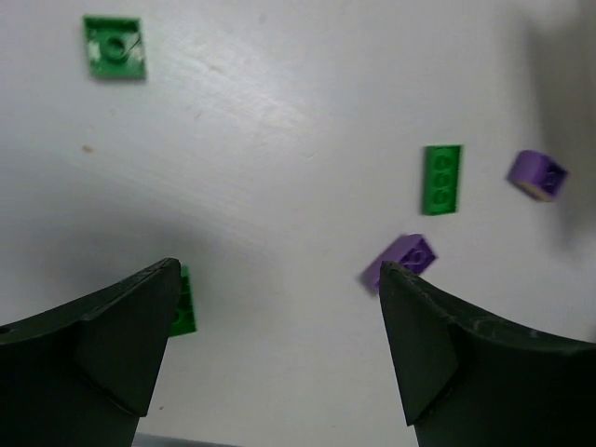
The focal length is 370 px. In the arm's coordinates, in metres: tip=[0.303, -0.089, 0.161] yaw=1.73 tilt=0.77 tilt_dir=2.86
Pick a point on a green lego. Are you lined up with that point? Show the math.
Green lego: at (115, 44)
Where the gripper would land, going straight down: (213, 213)
Error right in the picture ~ -0.059 m
Error up in the picture ~ 0.113 m
Picture right, in the arm's axes = (cos(yaw), sin(yaw)) = (cos(1.73), sin(1.73)) = (-0.159, 0.987)
Picture up, in the arm's axes = (-sin(yaw), cos(yaw)) = (-0.987, -0.159)
Move = error right * picture right + error up * picture up = -0.059 * (-0.159, 0.987) + 0.113 * (-0.987, -0.159) = (-0.102, -0.076) m
New position = tip + move = (0.303, -0.089) + (-0.102, -0.076) = (0.201, -0.165) m
Distance to move = sqrt((-0.102)**2 + (-0.076)**2) = 0.127 m
Lined up (within 0.02 m)? 0.127 >= 0.02, so no
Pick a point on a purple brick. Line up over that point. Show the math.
Purple brick: at (536, 174)
Where the gripper would land, going straight down: (213, 213)
Error right in the picture ~ 0.310 m
Error up in the picture ~ 0.024 m
Picture right, in the arm's axes = (cos(yaw), sin(yaw)) = (cos(1.73), sin(1.73)) = (-0.159, 0.987)
Picture up, in the arm's axes = (-sin(yaw), cos(yaw)) = (-0.987, -0.159)
Move = error right * picture right + error up * picture up = 0.310 * (-0.159, 0.987) + 0.024 * (-0.987, -0.159) = (-0.073, 0.302) m
New position = tip + move = (0.303, -0.089) + (-0.073, 0.302) = (0.230, 0.213) m
Distance to move = sqrt((-0.073)**2 + 0.302**2) = 0.311 m
Lined up before the move (within 0.02 m)? 0.311 >= 0.02, so no
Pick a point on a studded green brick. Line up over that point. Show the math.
Studded green brick: at (184, 325)
Where the gripper would land, going straight down: (213, 213)
Error right in the picture ~ -0.028 m
Error up in the picture ~ -0.081 m
Picture right, in the arm's axes = (cos(yaw), sin(yaw)) = (cos(1.73), sin(1.73)) = (-0.159, 0.987)
Picture up, in the arm's axes = (-sin(yaw), cos(yaw)) = (-0.987, -0.159)
Move = error right * picture right + error up * picture up = -0.028 * (-0.159, 0.987) + (-0.081) * (-0.987, -0.159) = (0.084, -0.015) m
New position = tip + move = (0.303, -0.089) + (0.084, -0.015) = (0.387, -0.104) m
Distance to move = sqrt(0.084**2 + (-0.015)**2) = 0.085 m
Lined up before the move (within 0.02 m)? 0.085 >= 0.02, so no
